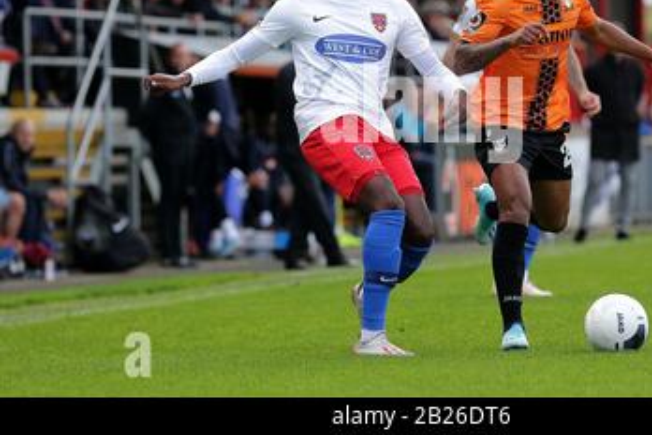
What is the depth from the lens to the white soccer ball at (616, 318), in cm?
957.8
